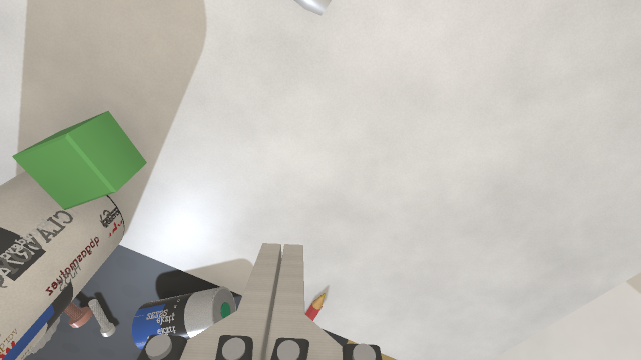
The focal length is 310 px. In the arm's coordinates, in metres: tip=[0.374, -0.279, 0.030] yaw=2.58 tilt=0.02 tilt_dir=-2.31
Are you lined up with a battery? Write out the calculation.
Battery: pixel (182, 314)
Where the gripper would land: (302, 145)
Error right in the image ≈ -0.075 m
Error up in the image ≈ -0.116 m
Image right, in the arm's axes = (cos(yaw), sin(yaw)) = (cos(2.58), sin(2.58)) = (-0.846, 0.533)
Image up, in the arm's axes = (-sin(yaw), cos(yaw)) = (-0.533, -0.846)
Move = error right × image right + error up × image up = -0.075 × (-0.846, 0.533) + (-0.116) × (-0.533, -0.846) = (0.125, 0.058) m
Goal = tip + move = (0.374, -0.279) + (0.125, 0.058) = (0.499, -0.221) m
Length of the move = √(0.125² + 0.058²) = 0.138 m
Lined up (within 0.02 m)? 0.138 ≥ 0.02, so no
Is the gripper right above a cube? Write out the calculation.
Cube: pixel (82, 161)
Where the gripper would land: (302, 145)
Error right in the image ≈ -0.096 m
Error up in the image ≈ 0.002 m
Image right, in the arm's axes = (cos(yaw), sin(yaw)) = (cos(2.58), sin(2.58)) = (-0.846, 0.533)
Image up, in the arm's axes = (-sin(yaw), cos(yaw)) = (-0.533, -0.846)
Move = error right × image right + error up × image up = -0.096 × (-0.846, 0.533) + 0.002 × (-0.533, -0.846) = (0.080, -0.053) m
Goal = tip + move = (0.374, -0.279) + (0.080, -0.053) = (0.454, -0.332) m
Length of the move = √(0.080² + (-0.053)²) = 0.096 m
Lined up (within 0.02 m)? 0.096 ≥ 0.02, so no
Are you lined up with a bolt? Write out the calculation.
Bolt: pixel (101, 318)
Where the gripper would land: (302, 145)
Error right in the image ≈ -0.153 m
Error up in the image ≈ -0.154 m
Image right, in the arm's axes = (cos(yaw), sin(yaw)) = (cos(2.58), sin(2.58)) = (-0.846, 0.533)
Image up, in the arm's axes = (-sin(yaw), cos(yaw)) = (-0.533, -0.846)
Move = error right × image right + error up × image up = -0.153 × (-0.846, 0.533) + (-0.154) × (-0.533, -0.846) = (0.212, 0.049) m
Goal = tip + move = (0.374, -0.279) + (0.212, 0.049) = (0.586, -0.230) m
Length of the move = √(0.212² + 0.049²) = 0.218 m
Lined up (within 0.02 m)? 0.218 ≥ 0.02, so no
